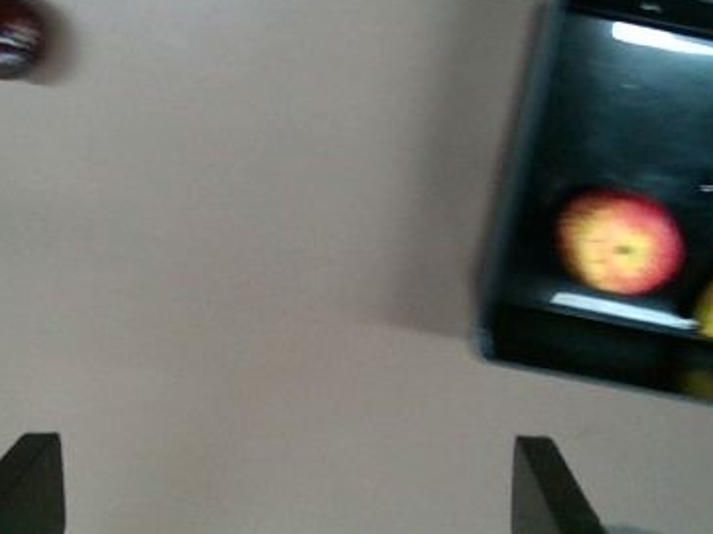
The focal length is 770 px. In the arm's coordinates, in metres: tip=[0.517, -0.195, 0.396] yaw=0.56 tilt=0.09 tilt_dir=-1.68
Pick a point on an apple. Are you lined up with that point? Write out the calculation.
Apple: at (619, 245)
Spot straight below the gripper: (353, 183)
Error right in the picture ≈ 0.174 m
Error up in the picture ≈ -0.031 m
Picture right, in the arm's axes = (cos(yaw), sin(yaw)) = (cos(0.56), sin(0.56)) = (0.847, 0.531)
Picture up, in the arm's axes = (-sin(yaw), cos(yaw)) = (-0.531, 0.847)
Move = error right × picture right + error up × picture up = 0.174 × (0.847, 0.531) + (-0.031) × (-0.531, 0.847) = (0.164, 0.066) m
New position = tip + move = (0.517, -0.195) + (0.164, 0.066) = (0.681, -0.129) m
Length of the move = √(0.164² + 0.066²) = 0.177 m
Lined up (within 0.02 m)? 0.177 ≥ 0.02, so no
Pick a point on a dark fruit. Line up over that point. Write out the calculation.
Dark fruit: at (2, 36)
Spot straight below the gripper: (353, 183)
Error right in the picture ≈ -0.231 m
Error up in the picture ≈ 0.111 m
Picture right, in the arm's axes = (cos(yaw), sin(yaw)) = (cos(0.56), sin(0.56)) = (0.847, 0.531)
Picture up, in the arm's axes = (-sin(yaw), cos(yaw)) = (-0.531, 0.847)
Move = error right × picture right + error up × picture up = -0.231 × (0.847, 0.531) + 0.111 × (-0.531, 0.847) = (-0.255, -0.029) m
New position = tip + move = (0.517, -0.195) + (-0.255, -0.029) = (0.262, -0.224) m
Length of the move = √((-0.255)² + (-0.029)²) = 0.257 m
Lined up before moving (within 0.02 m)? 0.257 ≥ 0.02, so no
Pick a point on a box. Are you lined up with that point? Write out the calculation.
Box: at (623, 357)
Spot straight below the gripper: (353, 183)
Error right in the picture ≈ 0.186 m
Error up in the picture ≈ -0.115 m
Picture right, in the arm's axes = (cos(yaw), sin(yaw)) = (cos(0.56), sin(0.56)) = (0.847, 0.531)
Picture up, in the arm's axes = (-sin(yaw), cos(yaw)) = (-0.531, 0.847)
Move = error right × picture right + error up × picture up = 0.186 × (0.847, 0.531) + (-0.115) × (-0.531, 0.847) = (0.219, 0.001) m
New position = tip + move = (0.517, -0.195) + (0.219, 0.001) = (0.736, -0.194) m
Length of the move = √(0.219² + 0.001²) = 0.219 m
Lined up (within 0.02 m)? 0.219 ≥ 0.02, so no
